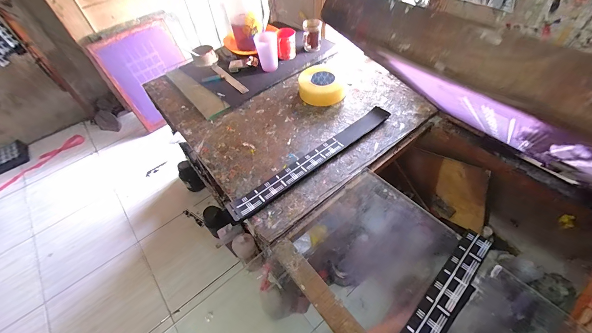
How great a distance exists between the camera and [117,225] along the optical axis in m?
1.58

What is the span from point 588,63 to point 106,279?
6.736 feet

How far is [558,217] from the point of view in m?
0.75

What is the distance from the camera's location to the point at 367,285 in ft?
3.28

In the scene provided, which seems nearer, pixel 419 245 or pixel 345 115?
pixel 345 115

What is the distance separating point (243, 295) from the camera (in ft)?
3.61

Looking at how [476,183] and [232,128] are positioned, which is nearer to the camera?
[232,128]

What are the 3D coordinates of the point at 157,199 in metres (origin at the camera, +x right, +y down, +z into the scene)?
(-0.732, 0.173, 1.382)

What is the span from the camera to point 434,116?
74.5cm

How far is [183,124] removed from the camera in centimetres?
79.1

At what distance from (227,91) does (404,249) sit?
86.0 cm

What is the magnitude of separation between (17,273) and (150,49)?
1.34 meters

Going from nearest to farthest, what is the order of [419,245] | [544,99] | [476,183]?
[544,99] < [476,183] < [419,245]

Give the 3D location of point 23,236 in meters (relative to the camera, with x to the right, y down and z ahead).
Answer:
(-1.366, 0.353, 1.308)

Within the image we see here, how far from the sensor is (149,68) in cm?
162.8

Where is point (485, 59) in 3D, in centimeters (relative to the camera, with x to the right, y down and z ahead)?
(12.8, -7.2, 17.7)

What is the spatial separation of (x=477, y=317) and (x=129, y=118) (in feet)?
6.80

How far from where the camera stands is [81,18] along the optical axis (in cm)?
147.2

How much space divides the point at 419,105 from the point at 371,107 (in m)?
0.14

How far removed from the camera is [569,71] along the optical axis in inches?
5.99

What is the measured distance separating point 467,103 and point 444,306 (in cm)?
34.5

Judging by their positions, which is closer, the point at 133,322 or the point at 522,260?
the point at 522,260

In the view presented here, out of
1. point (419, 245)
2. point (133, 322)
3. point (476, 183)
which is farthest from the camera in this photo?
point (133, 322)
